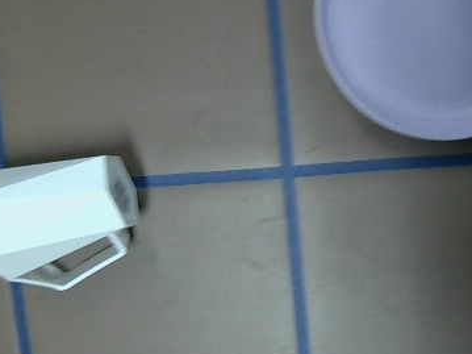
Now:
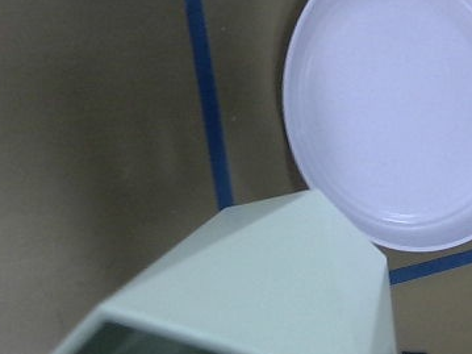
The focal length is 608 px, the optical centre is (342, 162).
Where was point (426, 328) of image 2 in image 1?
[441, 213]
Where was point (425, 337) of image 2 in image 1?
[439, 220]
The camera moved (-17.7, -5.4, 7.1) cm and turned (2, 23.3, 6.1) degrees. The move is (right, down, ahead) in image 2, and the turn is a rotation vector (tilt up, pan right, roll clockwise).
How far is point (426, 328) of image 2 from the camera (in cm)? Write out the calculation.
Match in image 1: (441, 213)
Lens distortion: small
Without the rotation = (441, 213) rotated by (-2, -23.3, -6.1) degrees = (196, 238)
Parallax in x = 196 - 426 = -230 px
Pixels from centre = 196 - 342 = -146 px
Depth = (focal length · move right - pixels from centre · move ahead) / parallax = (608 · (-17.7) - (-146) · 7.1) / (-230) = (-10761.6 - (-1036.6)) / (-230) = -9725 / (-230) = 42.3 cm
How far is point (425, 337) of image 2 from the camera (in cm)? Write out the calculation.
Match in image 1: (439, 220)
Lens distortion: small
Without the rotation = (439, 220) rotated by (-2, -23.3, -6.1) degrees = (195, 246)
Parallax in x = 195 - 425 = -230 px
Pixels from centre = 195 - 342 = -147 px
Depth = (focal length · move right - pixels from centre · move ahead) / parallax = (608 · (-17.7) - (-147) · 7.1) / (-230) = (-10761.6 - (-1043.7)) / (-230) = -9717.9 / (-230) = 42.3 cm
